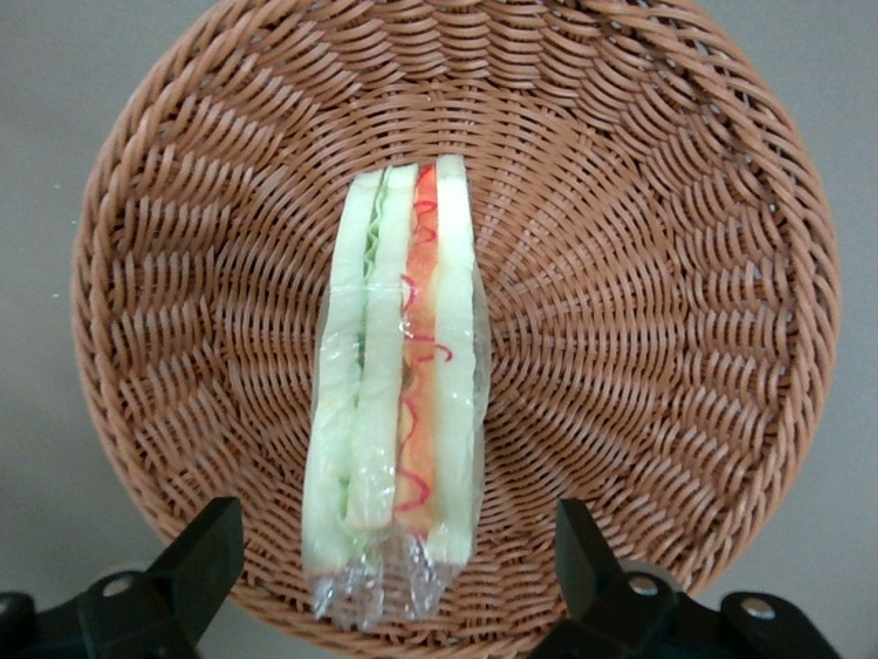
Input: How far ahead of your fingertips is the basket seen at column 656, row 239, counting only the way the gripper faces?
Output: 8.3 cm.
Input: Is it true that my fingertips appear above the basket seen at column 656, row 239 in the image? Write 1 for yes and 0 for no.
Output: 0.
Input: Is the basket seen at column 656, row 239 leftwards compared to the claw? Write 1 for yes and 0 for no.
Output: 0
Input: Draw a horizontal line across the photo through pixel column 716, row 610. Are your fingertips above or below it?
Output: Above.
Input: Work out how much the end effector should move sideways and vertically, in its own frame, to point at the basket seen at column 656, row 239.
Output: Right by 10.6 cm, up by 8.2 cm.
